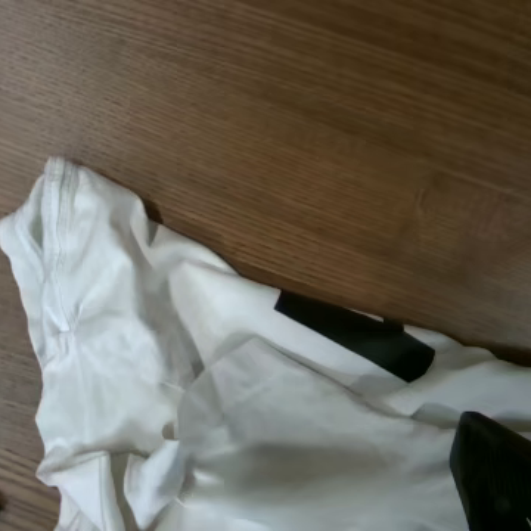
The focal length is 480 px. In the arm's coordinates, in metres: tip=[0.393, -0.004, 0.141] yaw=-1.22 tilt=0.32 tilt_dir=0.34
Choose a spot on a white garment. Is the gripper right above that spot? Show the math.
White garment: at (221, 425)
Spot straight below the gripper: (222, 293)
Gap right in the picture ~ 0.000 m
Gap up in the picture ~ -0.069 m
Picture right, in the arm's axes = (cos(yaw), sin(yaw)) = (cos(-1.22), sin(-1.22)) = (0.344, -0.939)
Picture up, in the arm's axes = (-sin(yaw), cos(yaw)) = (0.939, 0.344)
Move = gap right * picture right + gap up * picture up = 0.000 * (0.344, -0.939) + (-0.069) * (0.939, 0.344) = (-0.065, -0.024) m
Goal = tip + move = (0.393, -0.004) + (-0.065, -0.024) = (0.328, -0.028) m
Length of the move = sqrt((-0.065)**2 + (-0.024)**2) = 0.069 m
Lined up (within 0.02 m)? 0.069 >= 0.02, so no
